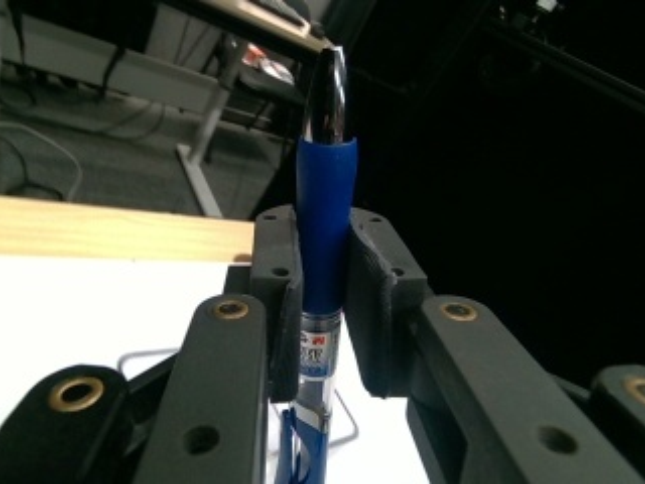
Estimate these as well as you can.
the spot at column 521, row 460 camera range:
0.05 meters.
lens-to-spot at column 87, row 51 distance:
1.33 meters.
viewer distance to the spot at column 43, row 109:
1.55 meters.
